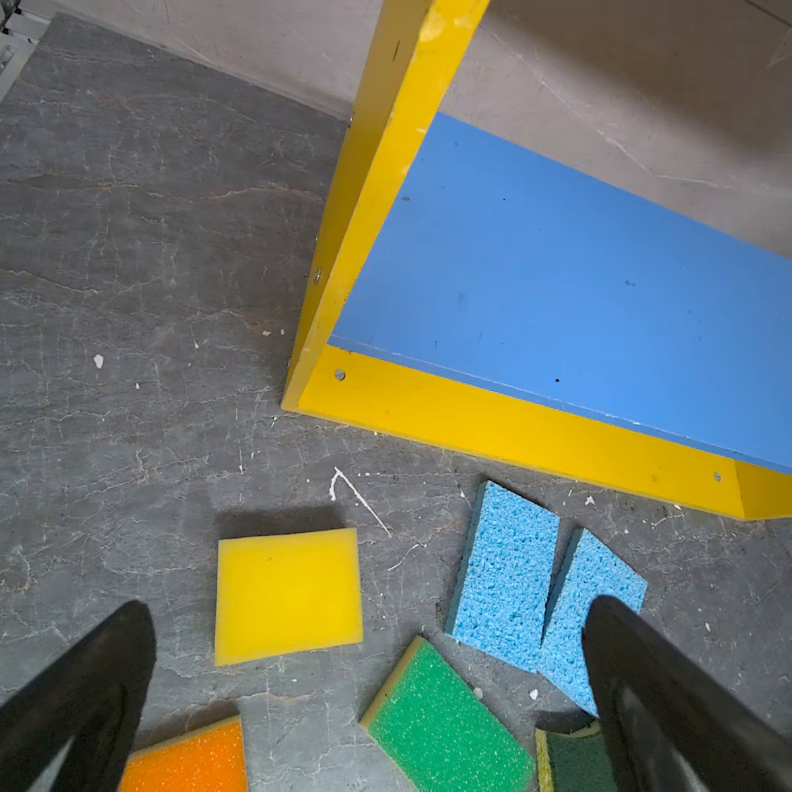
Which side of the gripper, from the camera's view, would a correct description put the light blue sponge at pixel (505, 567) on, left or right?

right

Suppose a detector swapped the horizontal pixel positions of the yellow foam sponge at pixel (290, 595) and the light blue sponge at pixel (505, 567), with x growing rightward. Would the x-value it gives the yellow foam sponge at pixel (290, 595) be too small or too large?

too large

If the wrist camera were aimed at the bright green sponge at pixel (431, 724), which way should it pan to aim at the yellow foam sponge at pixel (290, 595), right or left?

left

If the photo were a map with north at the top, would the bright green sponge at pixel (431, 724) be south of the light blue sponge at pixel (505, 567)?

yes

